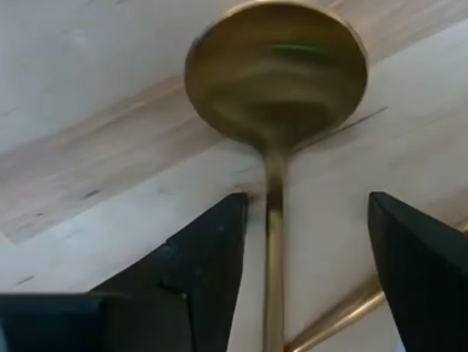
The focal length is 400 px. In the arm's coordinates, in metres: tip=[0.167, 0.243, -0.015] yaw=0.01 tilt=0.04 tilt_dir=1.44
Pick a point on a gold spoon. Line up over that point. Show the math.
Gold spoon: at (275, 66)
Where the gripper would land: (309, 211)
Error right in the picture ≈ -0.010 m
Error up in the picture ≈ 0.041 m
Picture right, in the arm's axes = (cos(yaw), sin(yaw)) = (cos(0.01), sin(0.01)) = (1.000, 0.010)
Picture up, in the arm's axes = (-sin(yaw), cos(yaw)) = (-0.010, 1.000)
Move = error right × picture right + error up × picture up = -0.010 × (1.000, 0.010) + 0.041 × (-0.010, 1.000) = (-0.010, 0.041) m
Target = tip + move = (0.167, 0.243) + (-0.010, 0.041) = (0.157, 0.284) m
Distance to move = √((-0.010)² + 0.041²) = 0.042 m
Lined up before moving (within 0.02 m)? 0.042 ≥ 0.02, so no
